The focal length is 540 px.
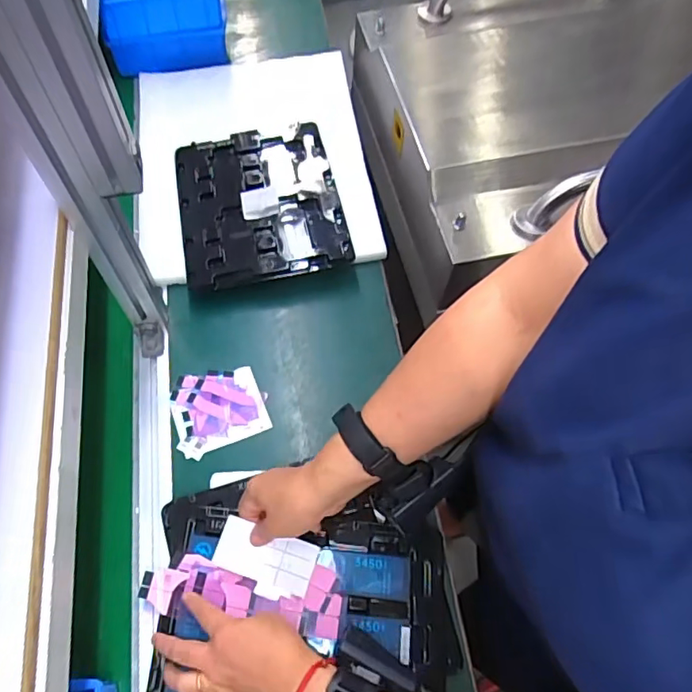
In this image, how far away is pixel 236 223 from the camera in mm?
757

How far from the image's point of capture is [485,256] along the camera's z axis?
2.256 feet

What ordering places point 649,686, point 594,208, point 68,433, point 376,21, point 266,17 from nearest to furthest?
point 649,686, point 594,208, point 68,433, point 376,21, point 266,17

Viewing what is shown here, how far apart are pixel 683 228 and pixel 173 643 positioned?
0.48 metres

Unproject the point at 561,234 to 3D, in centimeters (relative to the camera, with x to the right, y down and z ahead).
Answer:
(13.1, -6.8, 36.5)

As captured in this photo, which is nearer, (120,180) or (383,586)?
(120,180)

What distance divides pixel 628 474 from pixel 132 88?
0.98 m

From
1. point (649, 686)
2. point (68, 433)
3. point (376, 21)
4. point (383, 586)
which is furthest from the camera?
point (376, 21)

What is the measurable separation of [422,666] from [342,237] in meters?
0.50

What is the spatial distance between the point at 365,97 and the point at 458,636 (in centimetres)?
76.7

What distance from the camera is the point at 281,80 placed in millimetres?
963

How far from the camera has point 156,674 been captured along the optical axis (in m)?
0.48

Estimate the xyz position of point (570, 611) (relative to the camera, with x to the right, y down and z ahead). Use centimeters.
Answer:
(11.7, 14.2, 29.2)

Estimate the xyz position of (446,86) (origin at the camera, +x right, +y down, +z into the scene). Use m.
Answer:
(0.128, -0.347, 0.793)

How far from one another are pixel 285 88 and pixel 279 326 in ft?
1.60

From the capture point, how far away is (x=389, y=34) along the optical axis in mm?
868

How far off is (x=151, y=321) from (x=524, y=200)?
1.630 feet

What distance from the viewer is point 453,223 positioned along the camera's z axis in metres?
0.71

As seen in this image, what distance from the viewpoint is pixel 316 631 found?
0.50 meters

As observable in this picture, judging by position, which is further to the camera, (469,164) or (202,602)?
(469,164)

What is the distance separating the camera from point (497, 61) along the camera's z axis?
2.695 feet

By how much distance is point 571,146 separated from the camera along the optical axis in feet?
2.45

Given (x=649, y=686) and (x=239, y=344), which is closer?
(x=649, y=686)
